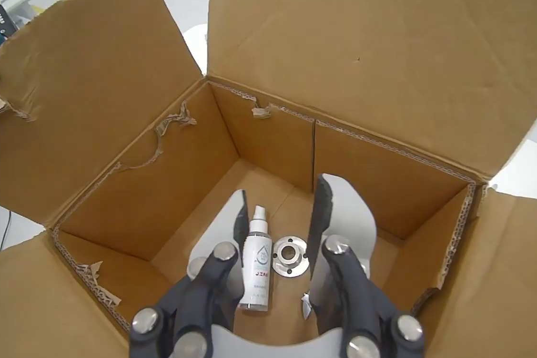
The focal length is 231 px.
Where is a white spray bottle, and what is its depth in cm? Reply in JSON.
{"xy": [255, 262], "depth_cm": 28.2}
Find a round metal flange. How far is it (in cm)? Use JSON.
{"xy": [290, 256], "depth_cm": 30.9}
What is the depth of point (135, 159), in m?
0.242
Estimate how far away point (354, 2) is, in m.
0.167
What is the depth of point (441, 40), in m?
0.151
